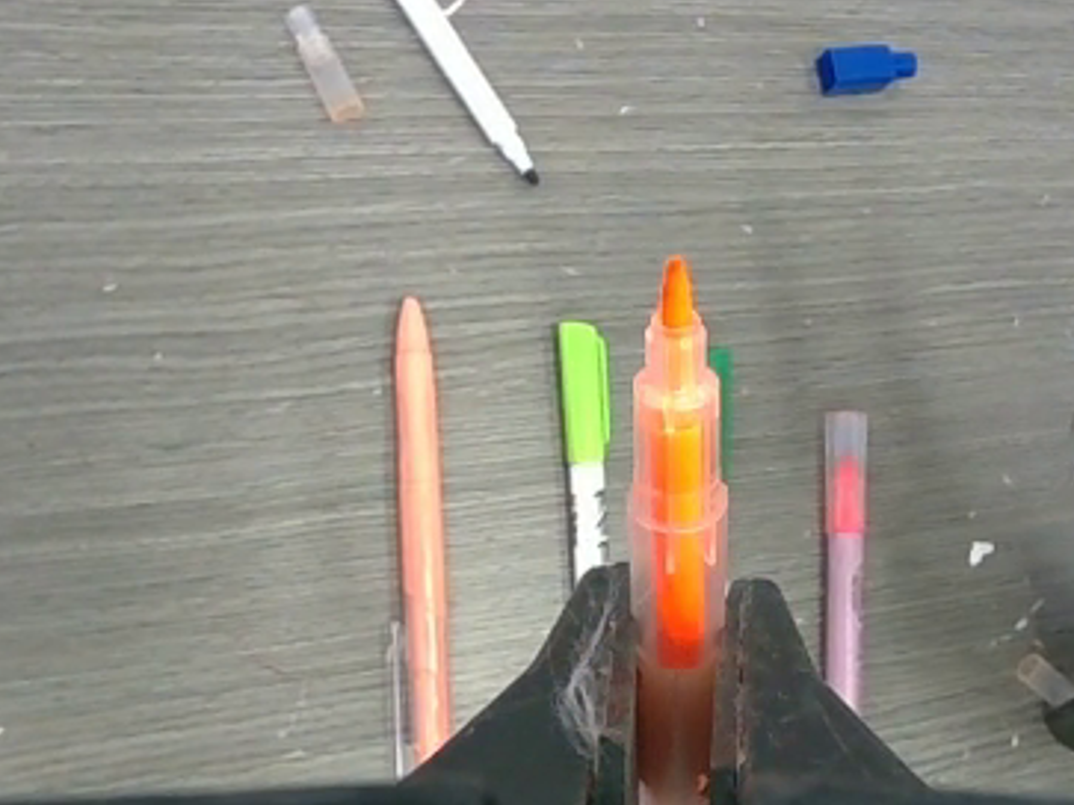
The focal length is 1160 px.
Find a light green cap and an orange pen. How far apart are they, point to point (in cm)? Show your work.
Light green cap: pixel (578, 344), depth: about 33.9 cm
Orange pen: pixel (676, 501), depth: about 10.9 cm
Offset in the image plane: about 4.8 cm
Depth offset = 33.9 - 10.9 = 23.0 cm
Total distance = sqrt(offset in the image plane^2 + depth offset^2) = sqrt(4.8^2 + 23.0^2) = 23.5 cm
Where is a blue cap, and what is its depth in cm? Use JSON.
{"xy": [847, 69], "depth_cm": 38.0}
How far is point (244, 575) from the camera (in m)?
0.311
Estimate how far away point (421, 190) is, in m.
0.340
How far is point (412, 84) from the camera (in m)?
0.343
